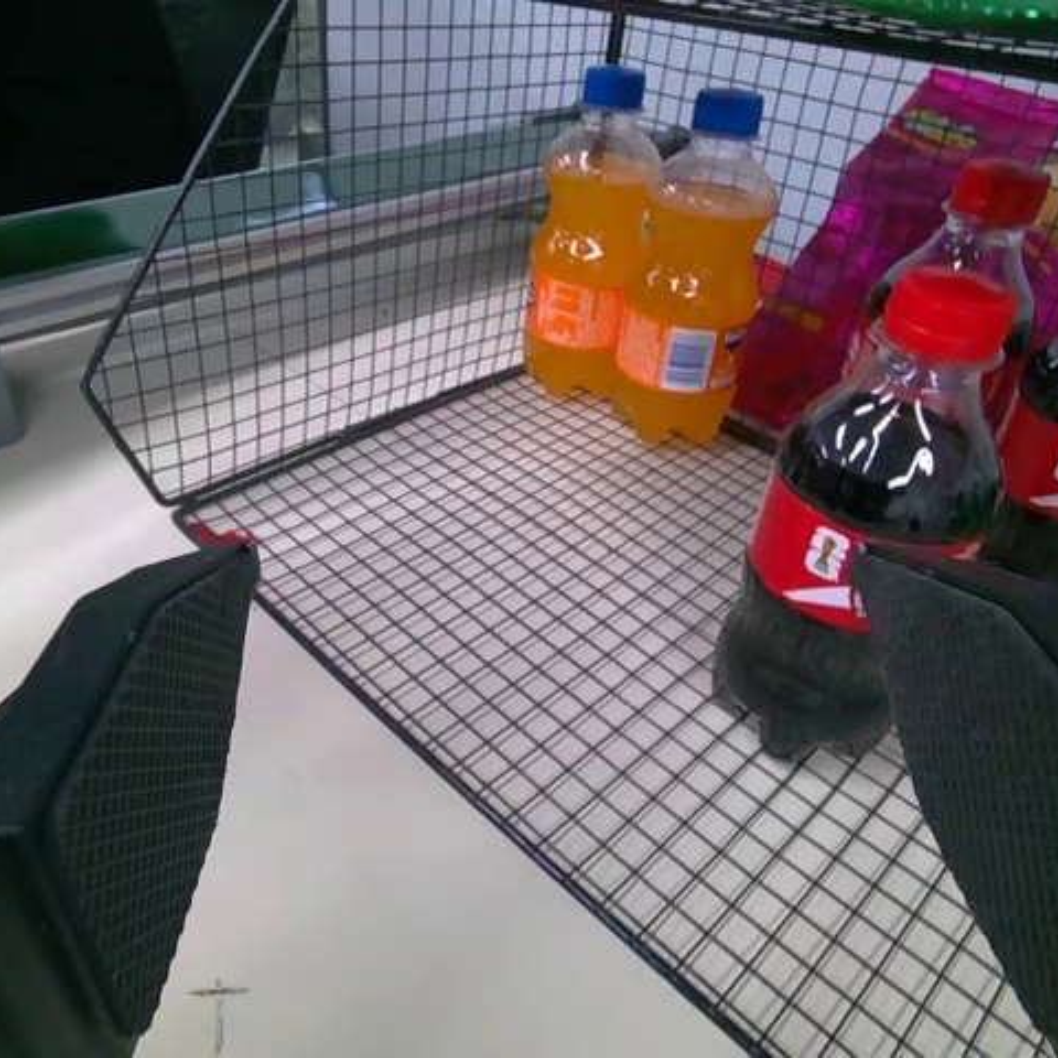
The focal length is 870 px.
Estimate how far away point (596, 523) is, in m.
0.401
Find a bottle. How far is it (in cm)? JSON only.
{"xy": [887, 457], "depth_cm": 23.6}
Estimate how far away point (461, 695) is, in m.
0.315
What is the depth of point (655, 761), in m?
0.295
